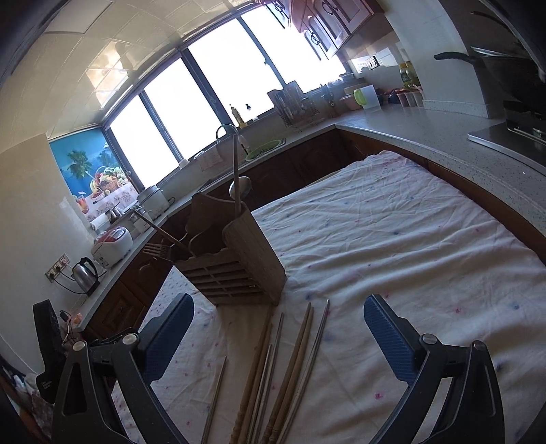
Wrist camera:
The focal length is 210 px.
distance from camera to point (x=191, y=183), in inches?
77.4 in
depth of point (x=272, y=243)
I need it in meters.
0.453 m
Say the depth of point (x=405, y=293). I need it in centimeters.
20.5 cm
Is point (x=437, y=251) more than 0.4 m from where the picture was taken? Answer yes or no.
no
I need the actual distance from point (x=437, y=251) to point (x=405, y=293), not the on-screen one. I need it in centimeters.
7.8 cm
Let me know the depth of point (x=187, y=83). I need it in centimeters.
159.6 cm
